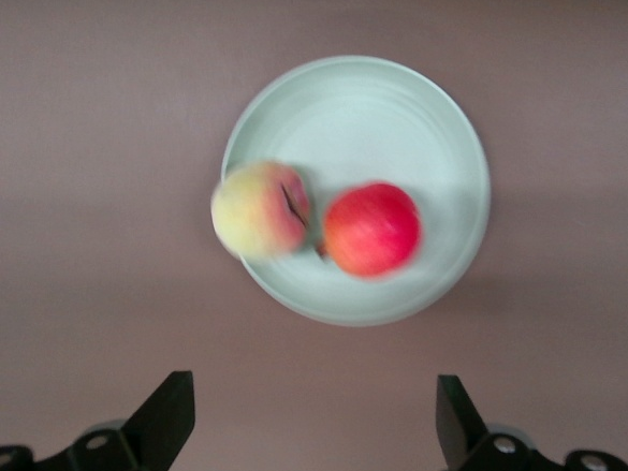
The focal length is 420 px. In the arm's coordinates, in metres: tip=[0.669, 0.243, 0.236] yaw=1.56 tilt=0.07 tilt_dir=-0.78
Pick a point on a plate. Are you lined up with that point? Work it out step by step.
Plate: at (365, 112)
Where the gripper would land: (341, 270)
Gap right in the picture: about 0.020 m
Gap up in the picture: about 0.128 m
Picture right, in the arm's axes = (cos(yaw), sin(yaw)) = (cos(1.56), sin(1.56)) = (0.011, 1.000)
Picture up, in the arm's axes = (-sin(yaw), cos(yaw)) = (-1.000, 0.011)
Move = gap right * picture right + gap up * picture up = 0.020 * (0.011, 1.000) + 0.128 * (-1.000, 0.011) = (-0.128, 0.021) m
Goal = tip + move = (0.669, 0.243) + (-0.128, 0.021) = (0.541, 0.264) m
Length of the move = sqrt((-0.128)^2 + 0.021^2) = 0.130 m
Lined up (within 0.02 m)? 0.130 >= 0.02, so no
